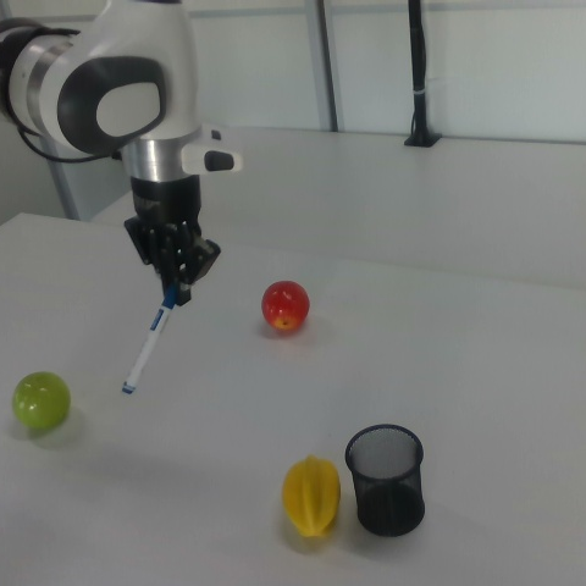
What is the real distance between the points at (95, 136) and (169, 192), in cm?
13.5
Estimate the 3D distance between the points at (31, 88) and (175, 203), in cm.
19.3
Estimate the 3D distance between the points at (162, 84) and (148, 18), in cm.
6.0
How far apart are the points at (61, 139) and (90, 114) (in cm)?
4.7
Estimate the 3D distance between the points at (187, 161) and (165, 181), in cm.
4.8
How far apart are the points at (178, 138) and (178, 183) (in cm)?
5.8
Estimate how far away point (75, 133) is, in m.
0.67
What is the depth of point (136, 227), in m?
0.89
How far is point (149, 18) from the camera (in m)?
0.69
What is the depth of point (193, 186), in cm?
81.4
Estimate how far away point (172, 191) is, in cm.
79.6
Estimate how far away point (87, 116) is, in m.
0.66
